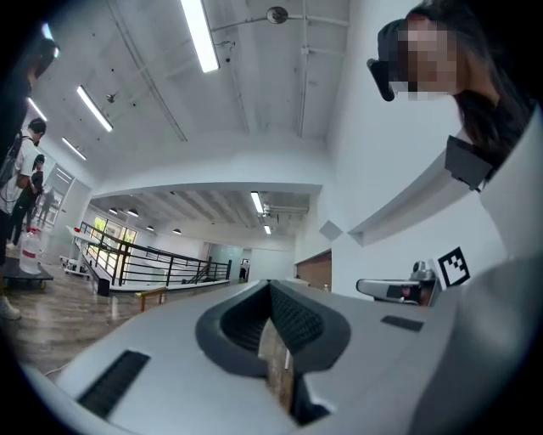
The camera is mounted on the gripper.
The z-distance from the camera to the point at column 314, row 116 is 1.6 meters.
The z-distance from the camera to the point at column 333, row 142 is 1.6 meters.
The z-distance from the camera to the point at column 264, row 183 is 1.7 meters.
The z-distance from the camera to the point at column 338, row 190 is 1.4 meters.
